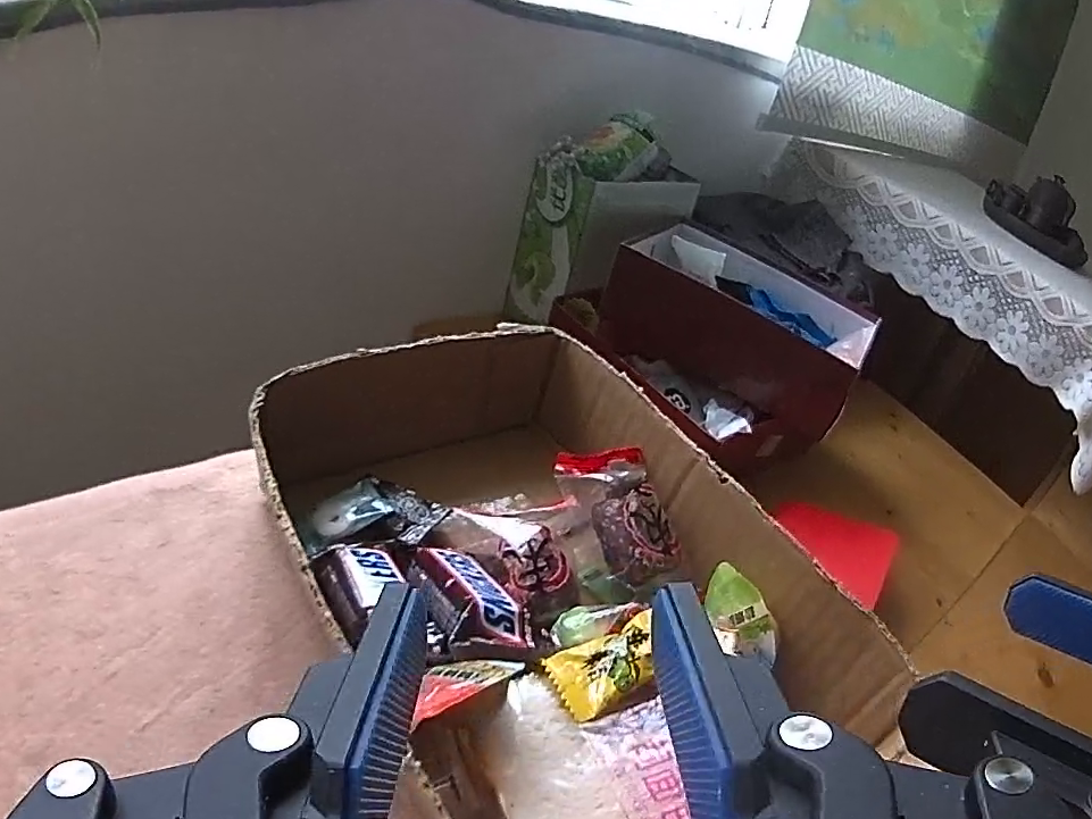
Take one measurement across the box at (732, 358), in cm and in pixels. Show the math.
True span ≈ 30.9 cm
Edge pixels: (601, 292), (840, 412)
Span in pixels = √((840 − 601)² + (412 − 292)²) = 267 px
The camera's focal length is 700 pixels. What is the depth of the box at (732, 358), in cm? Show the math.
Distance from the camera = focal length × true span ÷ span in pixels = 700 × 30.9 ÷ 267 = 81.0 cm
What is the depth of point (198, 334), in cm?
72.2
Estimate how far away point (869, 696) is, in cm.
23.9
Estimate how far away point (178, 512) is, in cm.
29.0
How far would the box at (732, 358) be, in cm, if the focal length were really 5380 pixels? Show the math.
Distance from the camera = focal length × true span ÷ span in pixels = 5380 × 30.9 ÷ 267 = 622.6 cm
